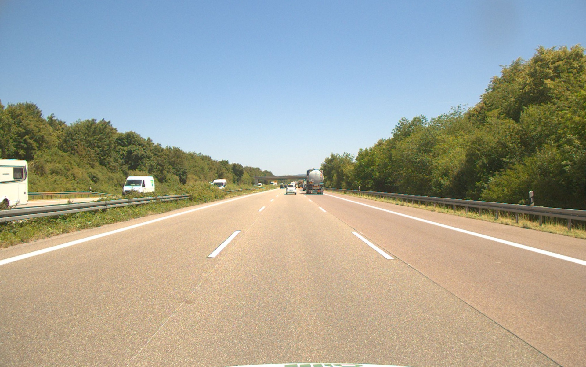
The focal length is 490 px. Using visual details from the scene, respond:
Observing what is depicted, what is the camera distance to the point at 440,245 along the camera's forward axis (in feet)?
41.9

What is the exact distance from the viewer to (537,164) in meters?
28.4

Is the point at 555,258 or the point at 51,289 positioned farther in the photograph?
the point at 555,258

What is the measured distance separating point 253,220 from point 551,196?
56.2 ft

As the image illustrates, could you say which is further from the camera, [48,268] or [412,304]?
[48,268]

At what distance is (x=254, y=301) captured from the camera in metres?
6.50

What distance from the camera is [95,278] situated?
7969 mm

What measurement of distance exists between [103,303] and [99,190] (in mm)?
74263

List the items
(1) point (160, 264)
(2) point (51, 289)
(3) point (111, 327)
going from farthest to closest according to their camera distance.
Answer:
(1) point (160, 264) > (2) point (51, 289) > (3) point (111, 327)

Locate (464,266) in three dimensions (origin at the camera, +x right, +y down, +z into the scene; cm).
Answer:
(319, 155, 939)

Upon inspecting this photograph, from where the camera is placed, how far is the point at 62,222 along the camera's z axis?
17.0 meters

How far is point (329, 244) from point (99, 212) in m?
12.3

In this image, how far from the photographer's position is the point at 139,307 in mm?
6138

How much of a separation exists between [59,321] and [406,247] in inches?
331

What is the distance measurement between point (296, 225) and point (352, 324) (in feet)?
42.6

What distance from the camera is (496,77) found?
5875 cm

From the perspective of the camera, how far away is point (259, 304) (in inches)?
248

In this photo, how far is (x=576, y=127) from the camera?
26.3 metres

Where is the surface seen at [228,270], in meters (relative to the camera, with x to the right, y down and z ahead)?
(-1.23, 1.52, 8.78)

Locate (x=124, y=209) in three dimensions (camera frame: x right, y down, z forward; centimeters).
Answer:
(-815, 132, 2322)

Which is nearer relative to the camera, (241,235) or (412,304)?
(412,304)

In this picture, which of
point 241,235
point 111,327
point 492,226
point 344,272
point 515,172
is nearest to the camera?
point 111,327

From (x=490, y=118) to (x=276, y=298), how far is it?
4031cm
